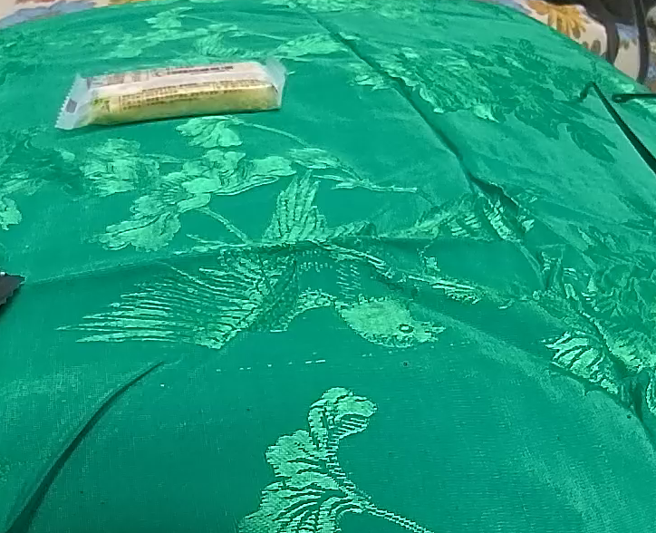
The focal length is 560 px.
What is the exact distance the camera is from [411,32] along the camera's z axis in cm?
36.7

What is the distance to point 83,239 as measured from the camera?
0.560 feet

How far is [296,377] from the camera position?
0.136 m

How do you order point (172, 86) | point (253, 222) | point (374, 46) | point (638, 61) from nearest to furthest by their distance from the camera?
point (253, 222) < point (172, 86) < point (374, 46) < point (638, 61)

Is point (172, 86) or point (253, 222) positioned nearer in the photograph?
point (253, 222)

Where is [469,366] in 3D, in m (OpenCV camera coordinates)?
(0.038, 0.025, 0.145)

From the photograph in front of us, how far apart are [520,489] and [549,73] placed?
30.9cm

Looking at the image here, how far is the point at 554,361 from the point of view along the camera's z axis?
14.9 cm

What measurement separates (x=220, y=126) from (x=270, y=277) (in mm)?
98

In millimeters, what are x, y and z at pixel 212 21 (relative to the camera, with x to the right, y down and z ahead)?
(-73, -176, 362)

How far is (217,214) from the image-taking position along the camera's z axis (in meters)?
0.184

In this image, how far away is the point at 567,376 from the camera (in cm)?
14.6

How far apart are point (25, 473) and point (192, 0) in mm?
405

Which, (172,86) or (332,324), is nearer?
(332,324)

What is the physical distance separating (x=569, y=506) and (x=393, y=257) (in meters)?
0.090

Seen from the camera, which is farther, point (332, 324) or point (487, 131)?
point (487, 131)

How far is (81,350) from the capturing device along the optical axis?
0.447 ft

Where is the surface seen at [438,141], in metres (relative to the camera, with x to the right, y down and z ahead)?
(0.049, -0.055, 0.239)

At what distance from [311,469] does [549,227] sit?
133 millimetres

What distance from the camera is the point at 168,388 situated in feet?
0.426

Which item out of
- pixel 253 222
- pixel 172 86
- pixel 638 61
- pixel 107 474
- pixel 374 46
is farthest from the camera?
pixel 638 61

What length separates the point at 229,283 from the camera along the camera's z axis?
16.0 centimetres

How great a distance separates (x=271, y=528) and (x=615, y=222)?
0.605 feet
